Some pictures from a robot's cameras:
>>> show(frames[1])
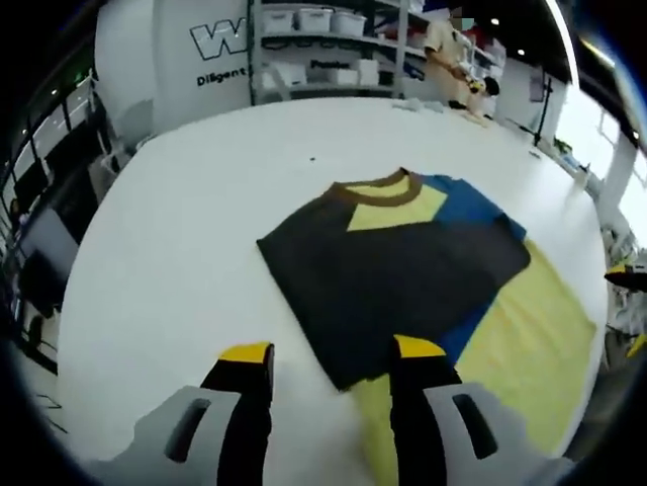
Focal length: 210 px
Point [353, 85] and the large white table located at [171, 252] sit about 226.7cm from each other.
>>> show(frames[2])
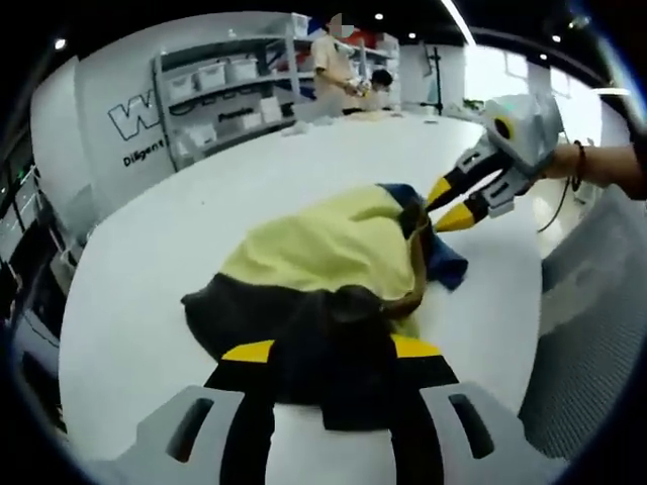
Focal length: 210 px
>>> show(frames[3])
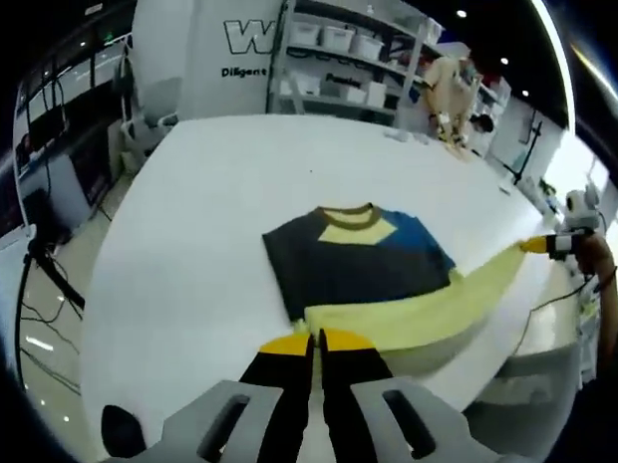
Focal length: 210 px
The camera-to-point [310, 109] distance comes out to 233.5cm.
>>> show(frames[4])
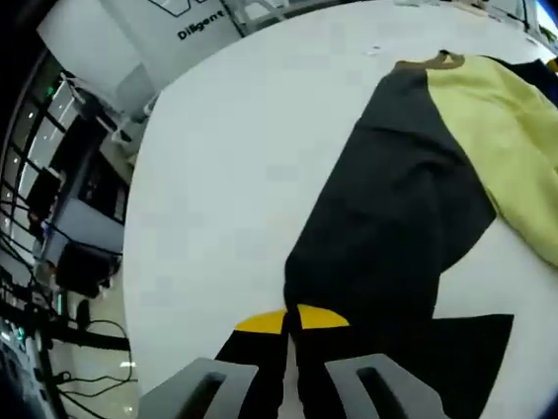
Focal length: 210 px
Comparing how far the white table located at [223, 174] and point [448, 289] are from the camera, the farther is the white table located at [223, 174].
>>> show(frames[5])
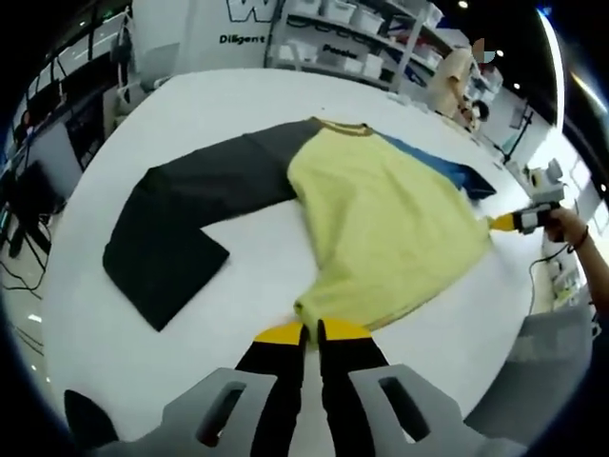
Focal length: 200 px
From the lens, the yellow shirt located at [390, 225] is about 21.0cm away.
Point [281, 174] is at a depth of 22.7cm.
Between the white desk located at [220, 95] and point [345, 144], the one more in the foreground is point [345, 144].
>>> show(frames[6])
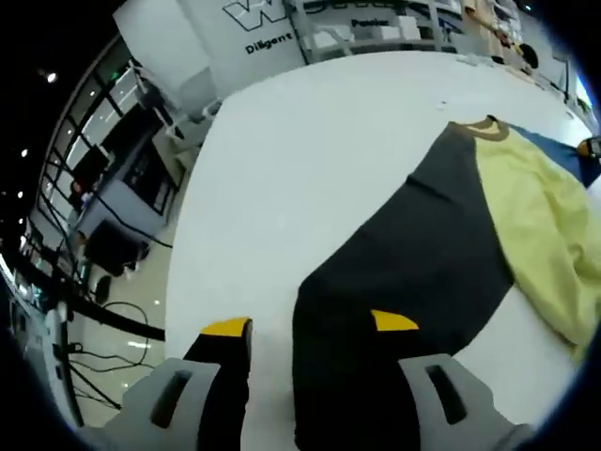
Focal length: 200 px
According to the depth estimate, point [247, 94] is 57.9cm from the camera.
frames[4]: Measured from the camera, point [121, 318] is 123.6cm away.
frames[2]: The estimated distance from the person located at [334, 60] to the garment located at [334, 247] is 168.7cm.
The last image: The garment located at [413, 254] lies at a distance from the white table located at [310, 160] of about 16.9cm.
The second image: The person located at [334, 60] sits 118.0cm from the camera.
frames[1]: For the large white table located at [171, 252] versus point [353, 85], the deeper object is point [353, 85].
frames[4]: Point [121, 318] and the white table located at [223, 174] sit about 191.9cm from each other.
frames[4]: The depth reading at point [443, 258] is 9.6cm.
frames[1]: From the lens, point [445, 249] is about 19.8cm away.
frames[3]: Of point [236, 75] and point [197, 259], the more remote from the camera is point [236, 75].
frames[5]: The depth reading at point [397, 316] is 14.9cm.
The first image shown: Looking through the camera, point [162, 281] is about 17.0cm away.
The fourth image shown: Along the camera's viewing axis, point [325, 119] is 19.9cm out.
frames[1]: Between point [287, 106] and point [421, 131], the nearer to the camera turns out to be point [421, 131].
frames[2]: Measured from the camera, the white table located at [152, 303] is 20.5cm away.
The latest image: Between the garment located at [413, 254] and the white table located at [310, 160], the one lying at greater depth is the white table.
